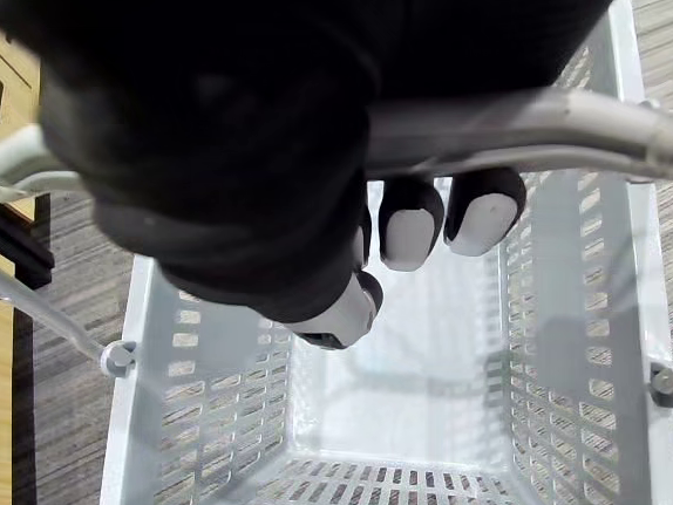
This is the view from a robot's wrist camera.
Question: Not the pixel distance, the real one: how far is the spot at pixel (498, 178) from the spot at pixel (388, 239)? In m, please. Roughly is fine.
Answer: 0.03

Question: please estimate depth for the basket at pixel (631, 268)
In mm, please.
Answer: 159

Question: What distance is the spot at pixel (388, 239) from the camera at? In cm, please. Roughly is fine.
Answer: 10

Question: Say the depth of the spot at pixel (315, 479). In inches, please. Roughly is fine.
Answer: 11

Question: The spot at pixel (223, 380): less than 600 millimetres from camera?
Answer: Yes.

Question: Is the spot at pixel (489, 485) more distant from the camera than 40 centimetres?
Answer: No.

